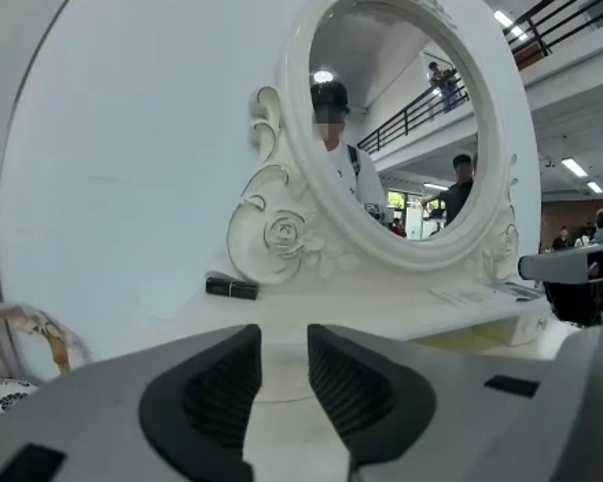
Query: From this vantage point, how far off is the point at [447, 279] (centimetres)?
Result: About 36.1 cm.
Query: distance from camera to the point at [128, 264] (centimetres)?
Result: About 29.4 cm.
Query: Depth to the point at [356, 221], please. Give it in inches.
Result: About 12.0 in.
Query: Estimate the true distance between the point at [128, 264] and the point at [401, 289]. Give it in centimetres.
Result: About 48.0 cm.
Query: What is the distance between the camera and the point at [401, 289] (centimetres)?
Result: About 34.8 cm.
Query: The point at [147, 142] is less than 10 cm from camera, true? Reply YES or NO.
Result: NO.
